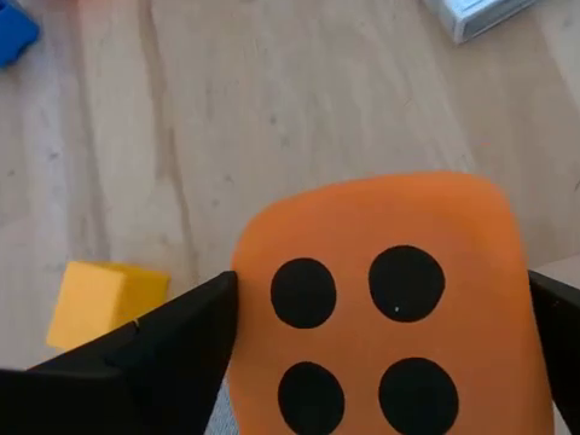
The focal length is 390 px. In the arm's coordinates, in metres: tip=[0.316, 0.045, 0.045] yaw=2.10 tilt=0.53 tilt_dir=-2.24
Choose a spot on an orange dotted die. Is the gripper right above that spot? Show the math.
Orange dotted die: pixel (388, 344)
Where the gripper would land: (375, 285)
Error right in the picture ≈ 0.005 m
Error up in the picture ≈ -0.011 m
Picture right, in the arm's axes = (cos(yaw), sin(yaw)) = (cos(2.10), sin(2.10)) = (-0.505, 0.863)
Picture up, in the arm's axes = (-sin(yaw), cos(yaw)) = (-0.863, -0.505)
Move = error right × picture right + error up × picture up = 0.005 × (-0.505, 0.863) + (-0.011) × (-0.863, -0.505) = (0.007, 0.010) m
New position = tip + move = (0.316, 0.045) + (0.007, 0.010) = (0.323, 0.055) m
Distance to move = √(0.007² + 0.010²) = 0.012 m
Lined up (within 0.02 m)? 0.012 < 0.02, so yes
